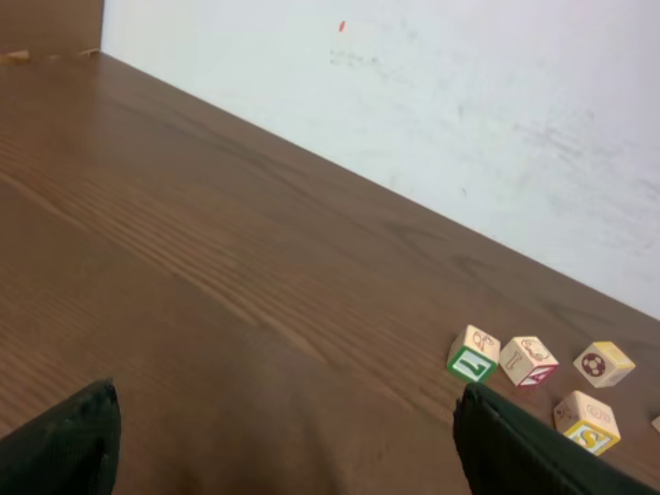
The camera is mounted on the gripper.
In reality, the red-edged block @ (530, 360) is 4 cm wide.
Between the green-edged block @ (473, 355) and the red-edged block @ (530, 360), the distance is 5 cm.
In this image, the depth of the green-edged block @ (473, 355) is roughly 35 cm.
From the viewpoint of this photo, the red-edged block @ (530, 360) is 36 cm away.
